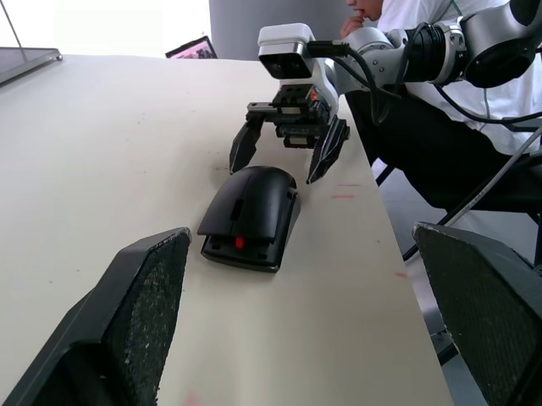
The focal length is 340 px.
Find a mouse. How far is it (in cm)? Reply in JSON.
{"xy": [251, 216], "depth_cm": 23.5}
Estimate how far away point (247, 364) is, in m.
0.182
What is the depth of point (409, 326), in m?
0.200
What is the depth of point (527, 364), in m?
0.060
